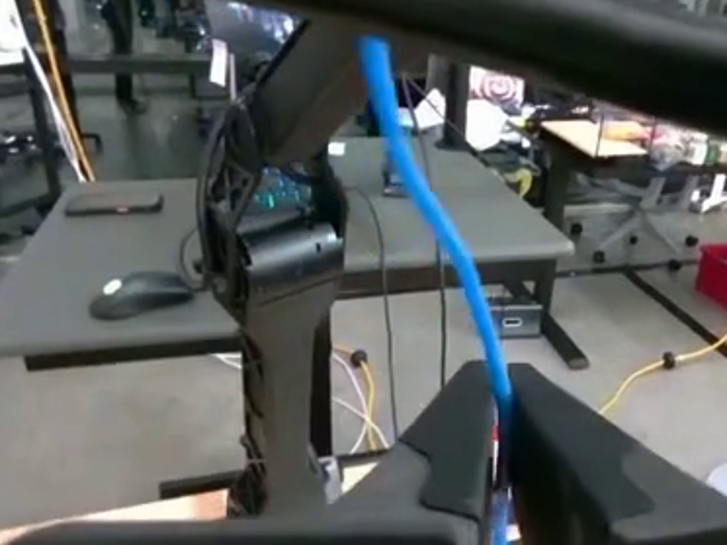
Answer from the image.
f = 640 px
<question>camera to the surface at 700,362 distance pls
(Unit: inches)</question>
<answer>approx. 89.6 in</answer>
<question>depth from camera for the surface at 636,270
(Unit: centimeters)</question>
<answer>approx. 298.7 cm</answer>
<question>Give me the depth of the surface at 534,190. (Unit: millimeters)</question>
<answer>approx. 2887 mm</answer>
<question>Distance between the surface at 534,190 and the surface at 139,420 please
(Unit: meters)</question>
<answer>approx. 1.906 m</answer>
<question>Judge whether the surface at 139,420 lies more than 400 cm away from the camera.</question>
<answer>no</answer>
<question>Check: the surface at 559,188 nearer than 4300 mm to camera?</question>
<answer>yes</answer>
